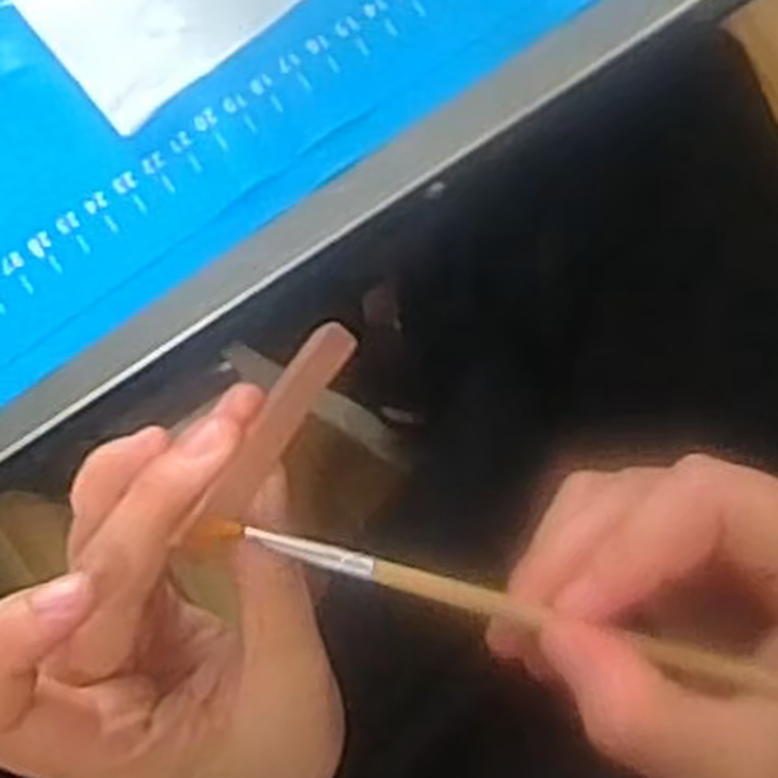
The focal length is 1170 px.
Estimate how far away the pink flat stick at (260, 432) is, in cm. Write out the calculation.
Edges: (341, 325), (200, 542)
Physical size ≈ 5.4 cm
Apparent size = sqrt((341 - 200)^2 + (542 - 325)^2) = 259 px
Depth = focal length * physical size / apparent size = 1170 * 5.4 / 259 = 24.4 cm
